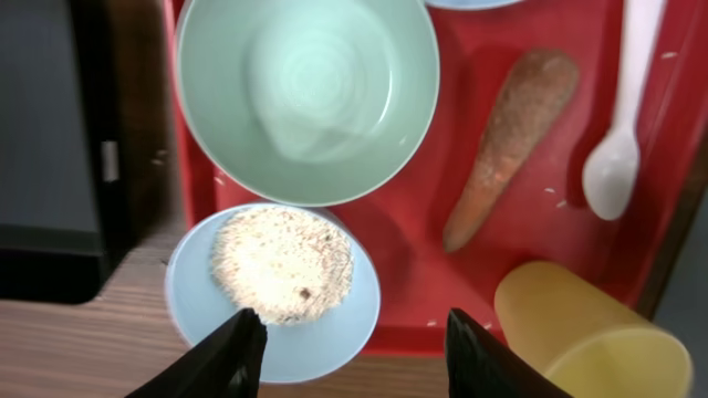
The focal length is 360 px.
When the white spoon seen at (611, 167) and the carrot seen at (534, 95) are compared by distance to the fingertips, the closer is the carrot.
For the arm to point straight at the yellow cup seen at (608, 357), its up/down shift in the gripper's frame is 8.0 cm down.
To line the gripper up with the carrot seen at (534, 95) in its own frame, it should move 9.1 cm right and 4.1 cm up.
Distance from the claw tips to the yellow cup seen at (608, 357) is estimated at 16.3 cm.
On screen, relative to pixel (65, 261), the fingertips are lower.
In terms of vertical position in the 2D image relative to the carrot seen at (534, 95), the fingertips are further down.
